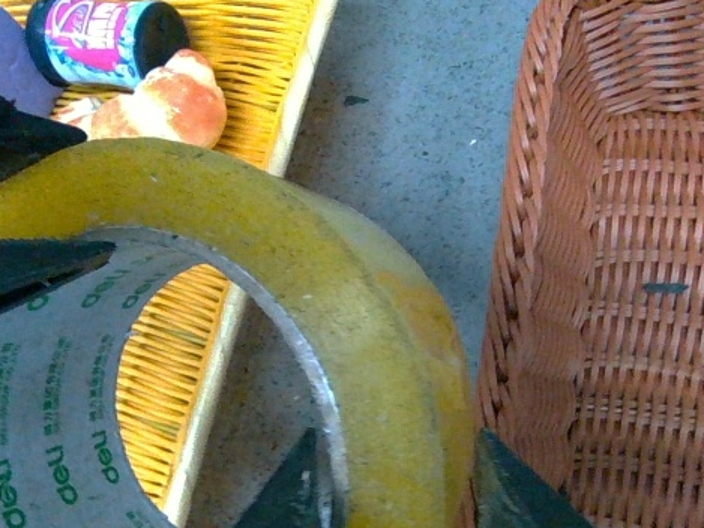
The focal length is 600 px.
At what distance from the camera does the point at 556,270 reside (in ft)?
0.749

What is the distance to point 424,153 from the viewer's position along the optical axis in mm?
309

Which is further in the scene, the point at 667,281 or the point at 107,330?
the point at 667,281

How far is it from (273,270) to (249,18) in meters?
0.273

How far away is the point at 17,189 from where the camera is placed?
11.0cm

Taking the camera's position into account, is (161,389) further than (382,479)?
Yes

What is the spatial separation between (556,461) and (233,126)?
23.1cm

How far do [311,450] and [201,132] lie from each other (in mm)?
237

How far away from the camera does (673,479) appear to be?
0.726 ft

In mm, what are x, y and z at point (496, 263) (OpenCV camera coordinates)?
(51, 0, 215)

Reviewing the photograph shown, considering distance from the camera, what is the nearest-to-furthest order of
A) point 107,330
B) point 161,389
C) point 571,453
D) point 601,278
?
1. point 107,330
2. point 571,453
3. point 601,278
4. point 161,389

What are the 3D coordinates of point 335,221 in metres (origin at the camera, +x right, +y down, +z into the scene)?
(-0.003, -0.007, 0.099)

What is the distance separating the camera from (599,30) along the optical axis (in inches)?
9.93

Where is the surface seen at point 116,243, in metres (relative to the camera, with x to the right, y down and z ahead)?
(-0.043, -0.004, 0.108)

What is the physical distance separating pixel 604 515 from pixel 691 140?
0.539ft

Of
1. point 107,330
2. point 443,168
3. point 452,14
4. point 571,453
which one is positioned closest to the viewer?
point 107,330

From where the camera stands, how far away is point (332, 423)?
8.9 cm

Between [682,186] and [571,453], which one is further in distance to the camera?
[682,186]

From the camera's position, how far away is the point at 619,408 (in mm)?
234

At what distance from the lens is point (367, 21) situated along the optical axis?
0.349 metres

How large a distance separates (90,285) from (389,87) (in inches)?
9.35

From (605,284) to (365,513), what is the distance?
7.83 inches

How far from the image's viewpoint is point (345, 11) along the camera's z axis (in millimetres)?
355
